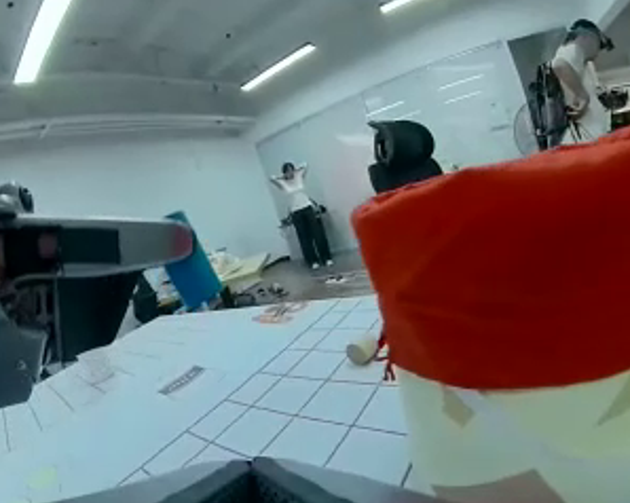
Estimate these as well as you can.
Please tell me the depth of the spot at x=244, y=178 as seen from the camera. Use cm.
558.0 cm
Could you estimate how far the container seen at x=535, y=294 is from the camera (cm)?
10.4 cm
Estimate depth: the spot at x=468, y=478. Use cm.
13.8 cm
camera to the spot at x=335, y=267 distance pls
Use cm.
451.7 cm
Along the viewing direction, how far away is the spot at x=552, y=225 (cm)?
9.8 cm
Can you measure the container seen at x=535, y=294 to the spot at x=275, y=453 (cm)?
25.6 cm
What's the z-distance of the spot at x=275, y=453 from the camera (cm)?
25.7 cm
